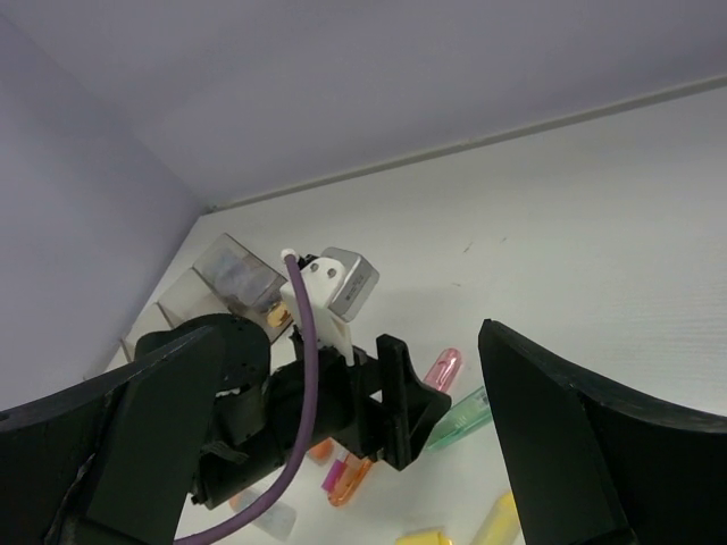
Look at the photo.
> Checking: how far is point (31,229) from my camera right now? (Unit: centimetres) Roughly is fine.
73 cm
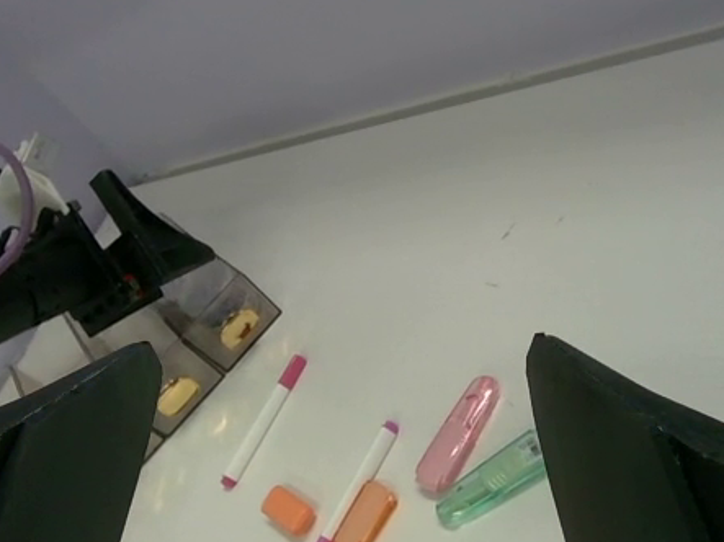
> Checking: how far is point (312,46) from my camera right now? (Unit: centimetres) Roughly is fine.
73 cm
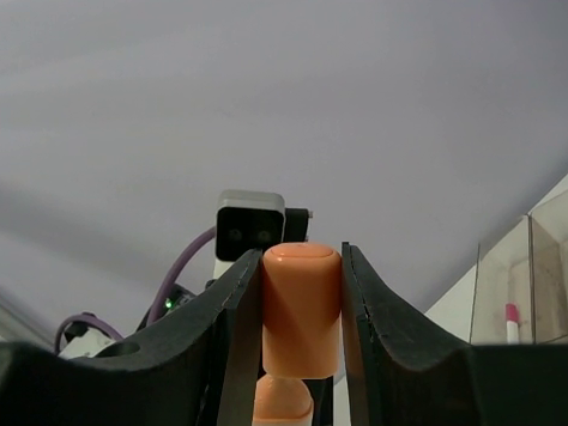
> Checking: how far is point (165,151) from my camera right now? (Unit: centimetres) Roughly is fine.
70 cm
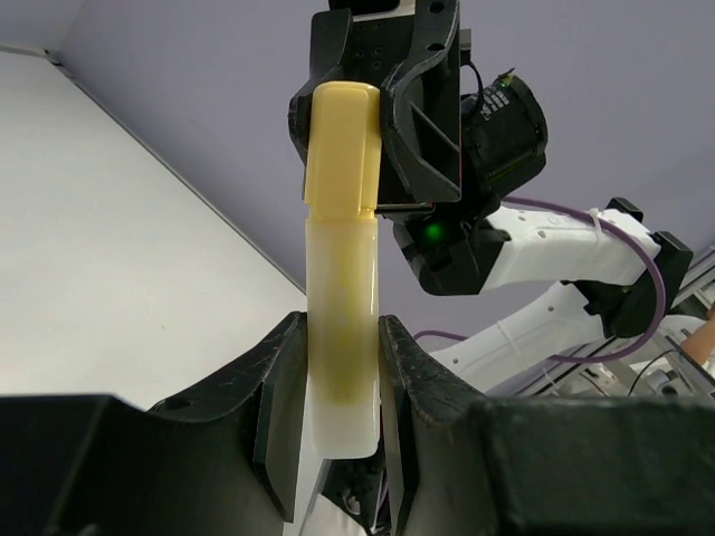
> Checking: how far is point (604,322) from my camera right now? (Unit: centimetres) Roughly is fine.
45 cm
